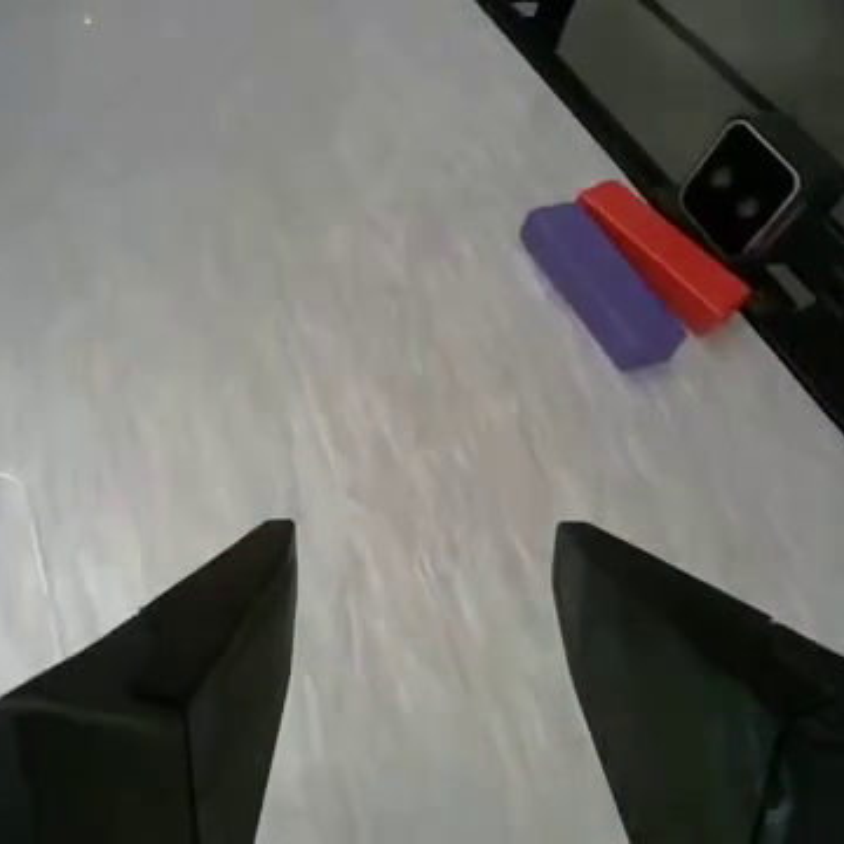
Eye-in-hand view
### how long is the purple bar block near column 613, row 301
Roughly 0.078 m.

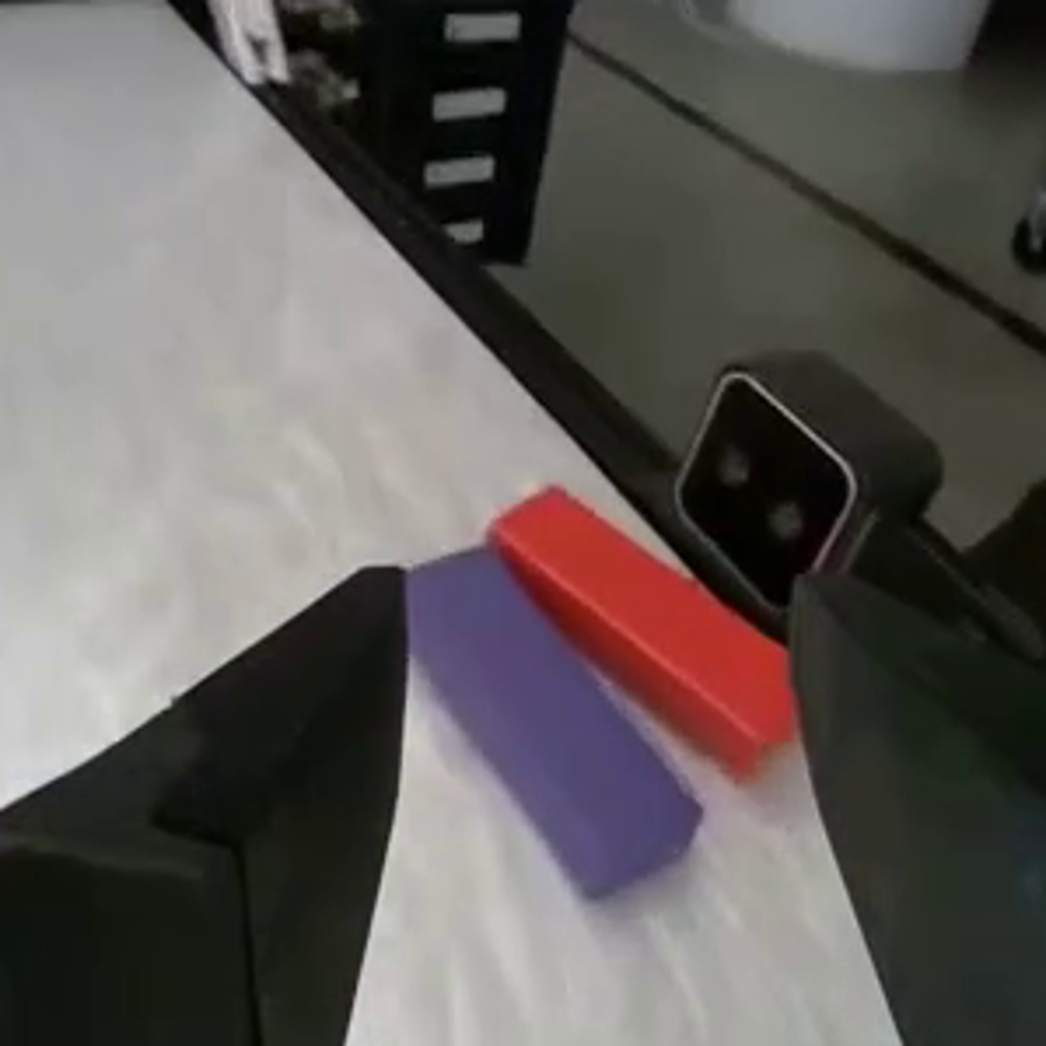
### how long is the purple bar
Roughly 0.077 m.

